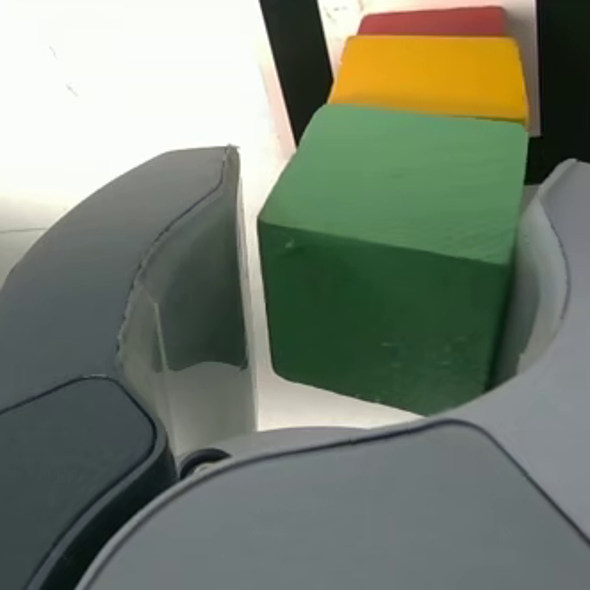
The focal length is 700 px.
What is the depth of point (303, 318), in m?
0.116
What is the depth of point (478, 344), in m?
0.105
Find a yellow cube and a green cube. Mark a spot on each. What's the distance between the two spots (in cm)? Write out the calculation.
Yellow cube: at (457, 70), depth ≈ 15.3 cm
Green cube: at (389, 218), depth ≈ 10.8 cm
Offset in the image plane ≈ 4.1 cm
Depth offset = 15.3 - 10.8 = 4.5 cm
Straight-line distance = √(offset in the image plane² + depth offset²) = √(4.1² + 4.5²) = 6.1 cm
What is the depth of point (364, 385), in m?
0.118
